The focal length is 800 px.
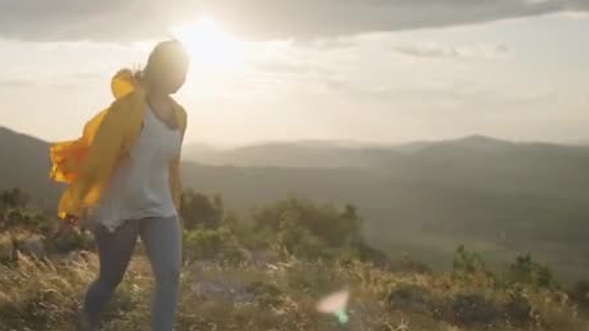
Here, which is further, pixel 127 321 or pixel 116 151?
pixel 127 321

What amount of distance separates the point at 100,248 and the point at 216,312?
1438mm

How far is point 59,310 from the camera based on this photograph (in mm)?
6537

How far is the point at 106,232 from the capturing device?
551cm

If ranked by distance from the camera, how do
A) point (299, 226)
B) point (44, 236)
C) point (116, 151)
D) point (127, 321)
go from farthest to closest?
1. point (299, 226)
2. point (44, 236)
3. point (127, 321)
4. point (116, 151)

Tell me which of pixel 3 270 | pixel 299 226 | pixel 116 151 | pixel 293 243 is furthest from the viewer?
pixel 299 226

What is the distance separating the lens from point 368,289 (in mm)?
8525

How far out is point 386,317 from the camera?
7.02m

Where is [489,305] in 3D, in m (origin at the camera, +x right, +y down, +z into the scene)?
(2.05, 1.48, 8.48)

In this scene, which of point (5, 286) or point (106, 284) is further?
point (5, 286)

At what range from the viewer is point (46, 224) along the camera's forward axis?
17.0m

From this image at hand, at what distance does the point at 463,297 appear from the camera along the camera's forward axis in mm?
8717

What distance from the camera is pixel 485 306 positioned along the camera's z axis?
846 centimetres

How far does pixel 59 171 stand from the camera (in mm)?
5604

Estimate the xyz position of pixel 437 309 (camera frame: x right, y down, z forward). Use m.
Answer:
(1.50, 1.52, 8.45)

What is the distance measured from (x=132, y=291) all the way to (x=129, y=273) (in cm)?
104

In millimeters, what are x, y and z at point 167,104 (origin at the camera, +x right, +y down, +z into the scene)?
(-895, -427, 5618)

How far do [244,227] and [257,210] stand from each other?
10509mm

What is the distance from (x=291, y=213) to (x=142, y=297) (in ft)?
104

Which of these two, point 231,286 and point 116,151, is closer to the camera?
point 116,151

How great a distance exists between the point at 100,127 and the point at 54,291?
2.22 meters

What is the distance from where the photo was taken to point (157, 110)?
18.1 feet

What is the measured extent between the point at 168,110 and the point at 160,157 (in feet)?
1.21
